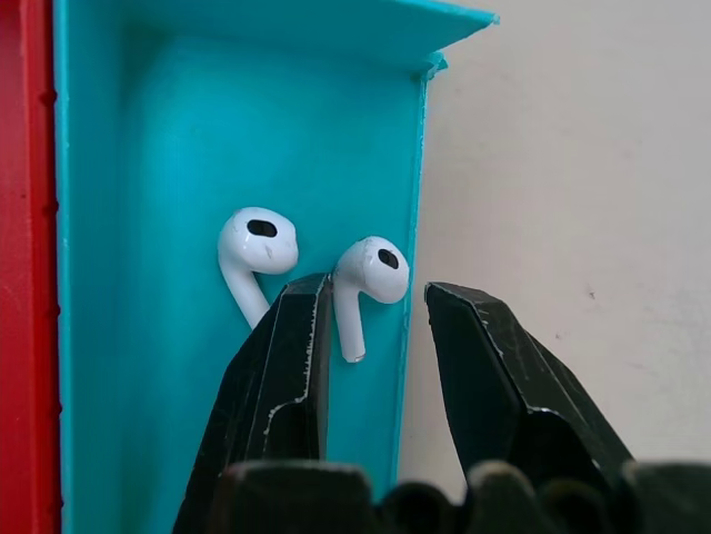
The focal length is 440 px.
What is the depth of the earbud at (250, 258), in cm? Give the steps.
Physical span ~ 2.2 cm
Endpoints: (231, 291), (278, 213)
Apparent span = sqrt((278 - 231)**2 + (291 - 213)**2) = 91 px
Depth = focal length * physical span / apparent span = 440 * 2.2 / 91 = 10.6 cm
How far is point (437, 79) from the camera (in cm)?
11.7
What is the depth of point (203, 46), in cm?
10.7
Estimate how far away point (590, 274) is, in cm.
13.7
